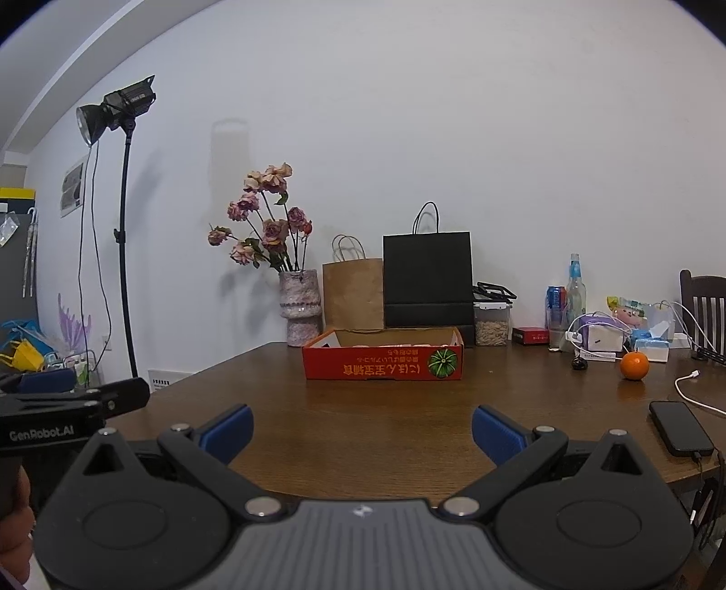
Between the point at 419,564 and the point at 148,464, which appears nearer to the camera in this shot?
the point at 419,564

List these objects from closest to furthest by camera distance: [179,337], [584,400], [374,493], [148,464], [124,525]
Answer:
[124,525], [148,464], [374,493], [584,400], [179,337]

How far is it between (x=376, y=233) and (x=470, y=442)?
0.804 m

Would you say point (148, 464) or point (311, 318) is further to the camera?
point (311, 318)

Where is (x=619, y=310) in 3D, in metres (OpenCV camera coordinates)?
(0.786, -0.051, 0.825)

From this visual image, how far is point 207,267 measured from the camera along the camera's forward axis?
1.243 m

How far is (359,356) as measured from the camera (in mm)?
676

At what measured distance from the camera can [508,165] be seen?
91.8cm

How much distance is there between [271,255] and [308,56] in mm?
850

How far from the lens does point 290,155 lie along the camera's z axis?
1.089 meters

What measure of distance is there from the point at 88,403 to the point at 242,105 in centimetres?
141.7

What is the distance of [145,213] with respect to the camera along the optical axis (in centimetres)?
129.8

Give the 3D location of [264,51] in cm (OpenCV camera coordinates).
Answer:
(-42.9, -118.1, 103.8)

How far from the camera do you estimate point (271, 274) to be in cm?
117.8

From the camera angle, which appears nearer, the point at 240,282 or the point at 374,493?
the point at 374,493

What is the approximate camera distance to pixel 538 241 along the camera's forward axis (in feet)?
3.067

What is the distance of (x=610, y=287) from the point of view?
887 millimetres

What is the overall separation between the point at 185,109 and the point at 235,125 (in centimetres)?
37.4

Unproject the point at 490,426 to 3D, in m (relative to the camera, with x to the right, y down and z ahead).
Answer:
(0.047, 0.037, 0.116)

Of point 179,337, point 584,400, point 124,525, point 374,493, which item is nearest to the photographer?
point 124,525

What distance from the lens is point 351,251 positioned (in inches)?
42.90

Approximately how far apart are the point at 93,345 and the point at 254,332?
126.6 centimetres

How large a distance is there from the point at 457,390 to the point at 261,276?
0.862 metres
